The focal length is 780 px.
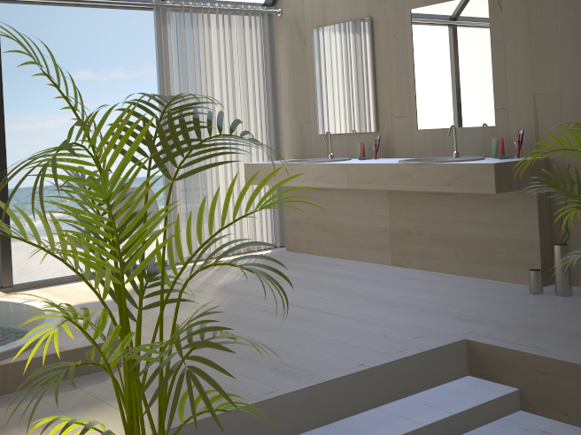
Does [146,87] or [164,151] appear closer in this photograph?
[164,151]

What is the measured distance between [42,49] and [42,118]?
1389 mm

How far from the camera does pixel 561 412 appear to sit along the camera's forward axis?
138 inches

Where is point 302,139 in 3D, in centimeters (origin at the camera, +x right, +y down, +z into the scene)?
(10, -67, 665)

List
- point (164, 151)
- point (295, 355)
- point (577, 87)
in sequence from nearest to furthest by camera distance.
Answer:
point (164, 151) → point (295, 355) → point (577, 87)

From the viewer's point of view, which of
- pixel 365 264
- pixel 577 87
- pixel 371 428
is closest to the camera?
pixel 371 428

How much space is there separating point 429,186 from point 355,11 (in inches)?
69.5

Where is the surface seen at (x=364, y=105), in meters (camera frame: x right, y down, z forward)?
(0.57, -0.86, 6.01)

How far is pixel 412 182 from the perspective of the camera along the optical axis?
16.6 feet

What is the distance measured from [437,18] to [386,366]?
9.32ft

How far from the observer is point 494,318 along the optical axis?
4214 mm

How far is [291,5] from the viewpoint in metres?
6.55

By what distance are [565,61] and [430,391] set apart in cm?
225

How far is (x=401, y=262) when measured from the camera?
5770 millimetres

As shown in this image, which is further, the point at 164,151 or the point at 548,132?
the point at 548,132

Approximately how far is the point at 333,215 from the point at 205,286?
1.36 meters

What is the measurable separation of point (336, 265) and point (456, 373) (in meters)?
2.22

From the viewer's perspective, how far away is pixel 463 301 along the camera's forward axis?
4.64 meters

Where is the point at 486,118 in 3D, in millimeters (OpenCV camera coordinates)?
(1283, -653, 5223)

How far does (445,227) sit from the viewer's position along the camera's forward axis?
5.43 meters

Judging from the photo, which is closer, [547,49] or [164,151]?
[164,151]

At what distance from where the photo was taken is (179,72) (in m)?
6.13

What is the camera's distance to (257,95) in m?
6.59
